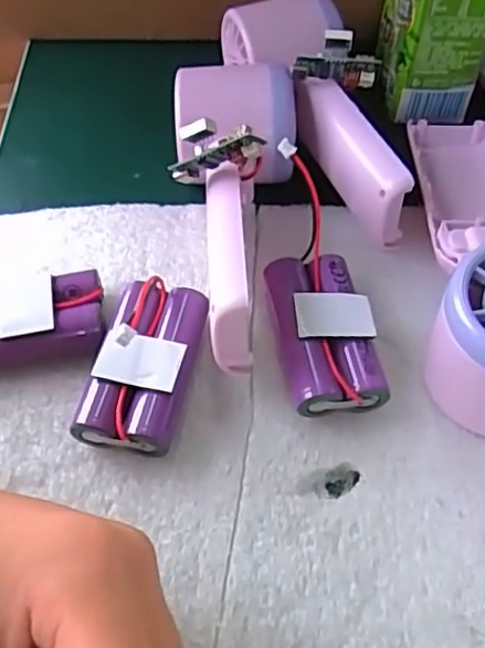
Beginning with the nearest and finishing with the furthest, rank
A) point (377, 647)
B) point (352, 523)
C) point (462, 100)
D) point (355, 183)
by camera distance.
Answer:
point (377, 647), point (352, 523), point (355, 183), point (462, 100)

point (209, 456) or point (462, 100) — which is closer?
point (209, 456)

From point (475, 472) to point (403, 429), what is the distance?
0.030m

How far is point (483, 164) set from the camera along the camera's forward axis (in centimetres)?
32.2

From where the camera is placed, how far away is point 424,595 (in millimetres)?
218

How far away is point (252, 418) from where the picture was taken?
0.257 m

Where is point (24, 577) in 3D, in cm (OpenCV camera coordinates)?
(-4.9, 5.7, 15.3)

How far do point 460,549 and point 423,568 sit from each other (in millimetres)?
15

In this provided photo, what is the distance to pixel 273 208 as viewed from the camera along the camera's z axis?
1.049 feet

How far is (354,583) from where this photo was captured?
0.222 m

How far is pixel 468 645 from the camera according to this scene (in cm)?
21.1

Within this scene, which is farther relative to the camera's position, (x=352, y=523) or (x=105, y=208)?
(x=105, y=208)

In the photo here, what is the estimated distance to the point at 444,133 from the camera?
0.332 m

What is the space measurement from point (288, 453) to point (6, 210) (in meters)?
0.184

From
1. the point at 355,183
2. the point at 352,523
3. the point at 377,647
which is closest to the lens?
the point at 377,647

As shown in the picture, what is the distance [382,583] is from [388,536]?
1.6cm

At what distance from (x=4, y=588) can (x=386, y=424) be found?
0.492 ft

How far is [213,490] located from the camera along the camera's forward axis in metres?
0.240

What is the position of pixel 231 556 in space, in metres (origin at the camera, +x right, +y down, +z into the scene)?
(-0.004, 0.078, 0.227)

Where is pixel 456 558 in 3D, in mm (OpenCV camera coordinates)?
(72, 79, 225)

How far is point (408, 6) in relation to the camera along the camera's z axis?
0.344 m

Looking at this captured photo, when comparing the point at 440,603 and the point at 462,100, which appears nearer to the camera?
the point at 440,603

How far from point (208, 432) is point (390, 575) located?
0.081 meters
